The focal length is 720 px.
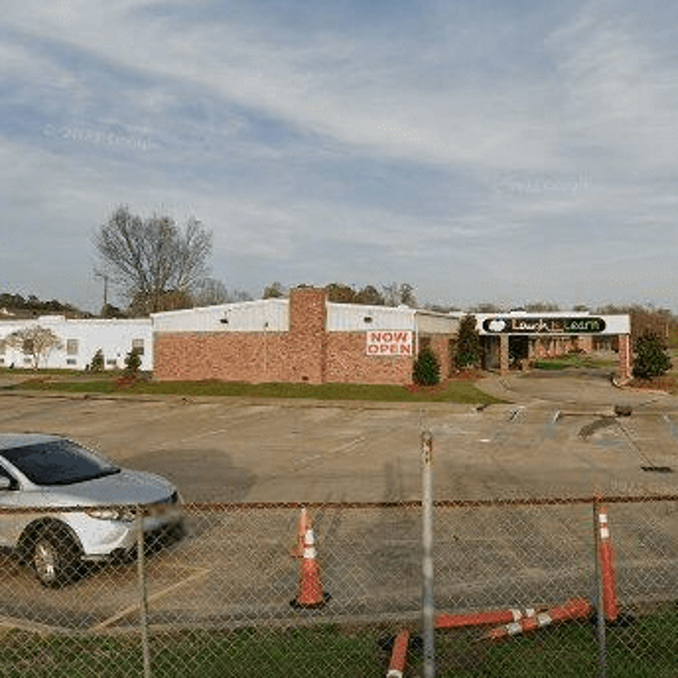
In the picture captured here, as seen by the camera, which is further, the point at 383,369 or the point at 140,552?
the point at 383,369

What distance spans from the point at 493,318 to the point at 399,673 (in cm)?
3737

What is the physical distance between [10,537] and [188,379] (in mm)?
31629

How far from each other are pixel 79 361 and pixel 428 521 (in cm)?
5712

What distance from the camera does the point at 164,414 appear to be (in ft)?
89.7

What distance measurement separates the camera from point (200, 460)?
16.9 metres

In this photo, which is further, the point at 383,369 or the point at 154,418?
the point at 383,369

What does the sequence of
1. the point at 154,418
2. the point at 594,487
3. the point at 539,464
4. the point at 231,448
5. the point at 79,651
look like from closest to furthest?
the point at 79,651, the point at 594,487, the point at 539,464, the point at 231,448, the point at 154,418

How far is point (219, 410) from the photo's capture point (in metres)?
28.3

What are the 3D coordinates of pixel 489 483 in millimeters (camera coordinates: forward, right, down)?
(13666, 2941, 2826)

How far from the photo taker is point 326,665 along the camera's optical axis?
560cm

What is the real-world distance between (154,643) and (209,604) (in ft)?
3.69

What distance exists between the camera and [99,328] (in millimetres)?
57350

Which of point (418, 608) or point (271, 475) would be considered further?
point (271, 475)

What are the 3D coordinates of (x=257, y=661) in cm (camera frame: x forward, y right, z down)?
(574, -62, 254)

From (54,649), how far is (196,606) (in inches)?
56.2

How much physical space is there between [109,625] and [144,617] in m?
2.02

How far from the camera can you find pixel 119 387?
38166mm

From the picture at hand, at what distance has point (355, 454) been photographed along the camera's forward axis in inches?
691

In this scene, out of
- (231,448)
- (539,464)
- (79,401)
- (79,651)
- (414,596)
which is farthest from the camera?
(79,401)

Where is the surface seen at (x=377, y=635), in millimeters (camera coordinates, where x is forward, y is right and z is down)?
(6181, 348, 2565)

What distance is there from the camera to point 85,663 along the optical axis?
5907 mm

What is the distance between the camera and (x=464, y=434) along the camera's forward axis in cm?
2081
